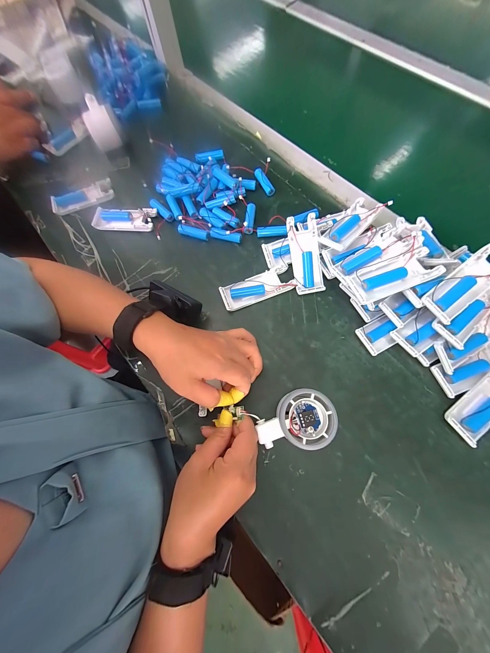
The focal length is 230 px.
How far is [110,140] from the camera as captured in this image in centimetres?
44.3

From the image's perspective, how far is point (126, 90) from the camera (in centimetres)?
47.1

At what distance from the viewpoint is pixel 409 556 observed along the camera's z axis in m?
0.24

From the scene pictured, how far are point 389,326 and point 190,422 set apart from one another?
280 mm

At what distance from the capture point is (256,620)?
0.78 meters

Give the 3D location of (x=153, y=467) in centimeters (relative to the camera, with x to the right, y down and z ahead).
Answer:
(-10.5, 16.1, 26.9)

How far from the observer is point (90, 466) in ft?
0.76

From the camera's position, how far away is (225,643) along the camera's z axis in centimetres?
74.3

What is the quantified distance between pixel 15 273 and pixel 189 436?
0.26 meters

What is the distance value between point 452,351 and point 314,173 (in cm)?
34.1

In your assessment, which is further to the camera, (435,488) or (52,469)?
(435,488)

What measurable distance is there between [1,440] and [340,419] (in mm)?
323

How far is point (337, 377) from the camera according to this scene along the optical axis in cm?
30.1

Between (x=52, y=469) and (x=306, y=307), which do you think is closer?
(x=52, y=469)

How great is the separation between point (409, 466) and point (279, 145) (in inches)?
20.63

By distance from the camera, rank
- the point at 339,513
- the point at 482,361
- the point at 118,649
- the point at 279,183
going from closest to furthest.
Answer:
1. the point at 118,649
2. the point at 339,513
3. the point at 482,361
4. the point at 279,183

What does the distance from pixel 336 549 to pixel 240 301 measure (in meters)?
0.30

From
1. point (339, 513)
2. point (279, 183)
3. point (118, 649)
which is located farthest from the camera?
point (279, 183)

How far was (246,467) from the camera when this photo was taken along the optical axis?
229 mm

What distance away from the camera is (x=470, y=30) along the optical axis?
628mm

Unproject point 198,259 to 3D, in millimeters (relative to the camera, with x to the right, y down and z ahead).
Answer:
(-73, -105, 366)

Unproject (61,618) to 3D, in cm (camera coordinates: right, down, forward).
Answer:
(-13.1, 20.8, 16.8)

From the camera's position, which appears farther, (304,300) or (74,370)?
(304,300)
